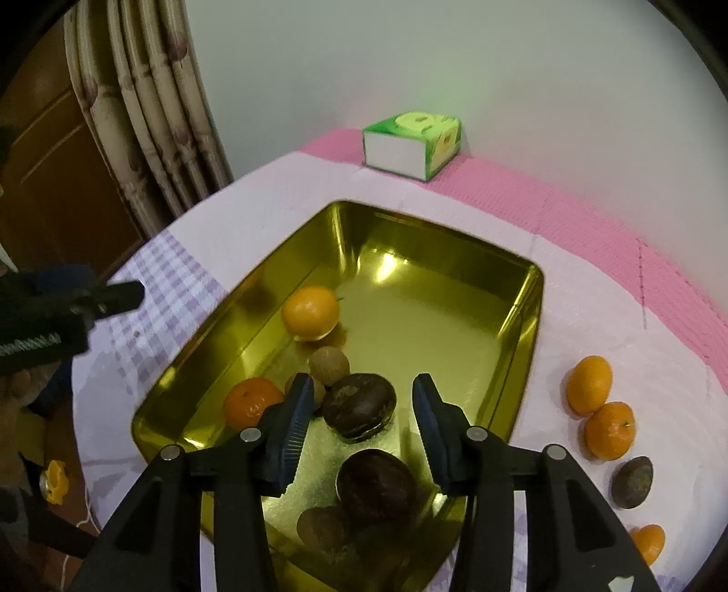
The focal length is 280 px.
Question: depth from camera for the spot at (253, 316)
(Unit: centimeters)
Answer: 18.8

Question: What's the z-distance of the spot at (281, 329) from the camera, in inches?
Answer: 7.9

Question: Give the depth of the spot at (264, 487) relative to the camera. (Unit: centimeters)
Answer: 6.4

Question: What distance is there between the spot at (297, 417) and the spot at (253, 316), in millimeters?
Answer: 115

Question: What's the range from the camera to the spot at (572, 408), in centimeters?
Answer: 14.4

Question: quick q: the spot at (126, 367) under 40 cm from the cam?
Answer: Yep

